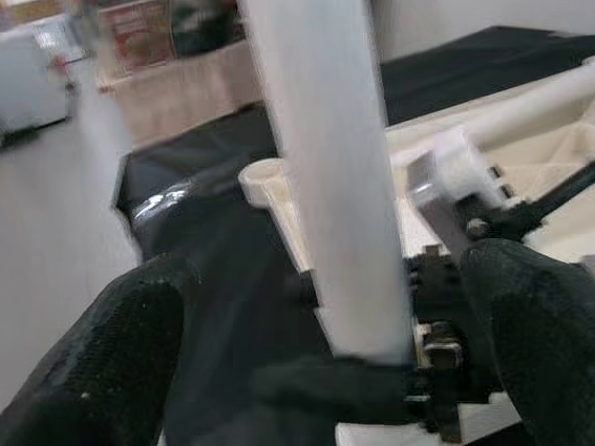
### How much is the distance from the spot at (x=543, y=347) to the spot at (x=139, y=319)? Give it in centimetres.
~6.9 centimeters

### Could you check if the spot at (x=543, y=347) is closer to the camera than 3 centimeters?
No

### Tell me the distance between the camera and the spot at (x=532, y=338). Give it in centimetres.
~7.3 centimeters

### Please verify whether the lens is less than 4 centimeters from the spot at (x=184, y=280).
No

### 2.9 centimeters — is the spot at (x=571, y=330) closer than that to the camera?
No

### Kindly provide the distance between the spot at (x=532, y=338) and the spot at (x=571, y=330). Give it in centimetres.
~0.9 centimeters

